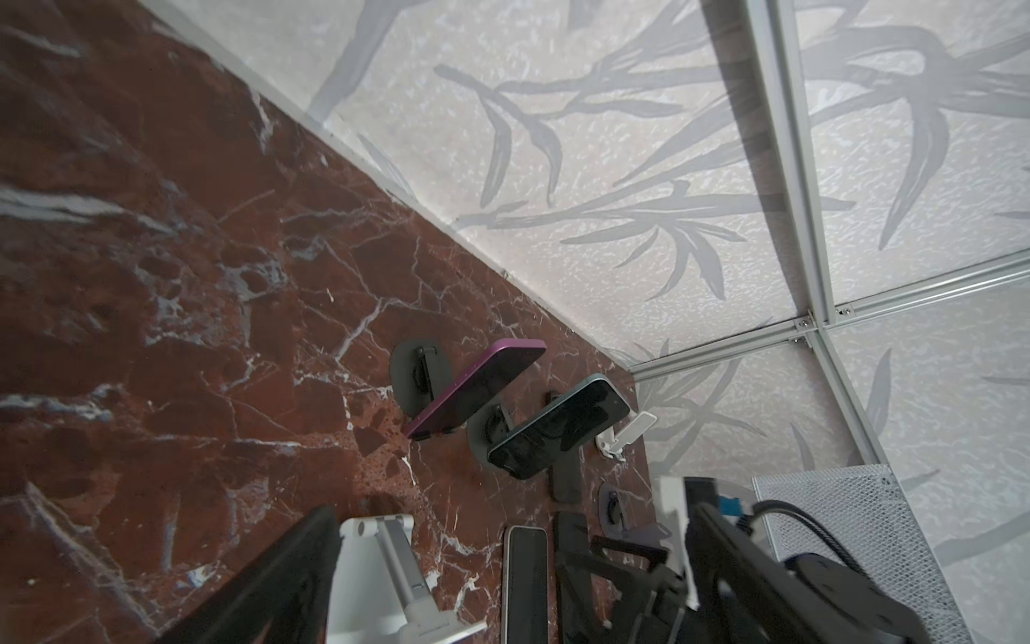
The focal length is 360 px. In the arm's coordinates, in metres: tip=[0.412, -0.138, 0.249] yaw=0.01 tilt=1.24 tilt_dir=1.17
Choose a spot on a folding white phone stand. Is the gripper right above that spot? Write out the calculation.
Folding white phone stand: pixel (384, 609)
Going straight down, the gripper lands at: (216, 559)
Error right in the image ≈ 0.121 m
Error up in the image ≈ -0.028 m
Image right, in the arm's axes = (cos(yaw), sin(yaw)) = (cos(0.01), sin(0.01)) = (1.000, 0.010)
Image up, in the arm's axes = (-sin(yaw), cos(yaw)) = (-0.010, 1.000)
Move = error right * image right + error up * image up = 0.121 * (1.000, 0.010) + (-0.028) * (-0.010, 1.000) = (0.121, -0.027) m
Goal = tip + move = (0.412, -0.138) + (0.121, -0.027) = (0.533, -0.165) m
Length of the move = sqrt(0.121^2 + (-0.027)^2) = 0.124 m
Lined up (within 0.02 m)? 0.124 >= 0.02, so no
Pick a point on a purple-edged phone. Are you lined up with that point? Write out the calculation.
Purple-edged phone: pixel (509, 356)
Going straight down, the gripper lands at: (216, 559)
Error right in the image ≈ 0.116 m
Error up in the image ≈ 0.131 m
Image right, in the arm's axes = (cos(yaw), sin(yaw)) = (cos(0.01), sin(0.01)) = (1.000, 0.010)
Image up, in the arm's axes = (-sin(yaw), cos(yaw)) = (-0.010, 1.000)
Move = error right * image right + error up * image up = 0.116 * (1.000, 0.010) + 0.131 * (-0.010, 1.000) = (0.115, 0.132) m
Goal = tip + move = (0.412, -0.138) + (0.115, 0.132) = (0.527, -0.006) m
Length of the move = sqrt(0.115^2 + 0.132^2) = 0.175 m
Lined up (within 0.02 m)? 0.175 >= 0.02, so no
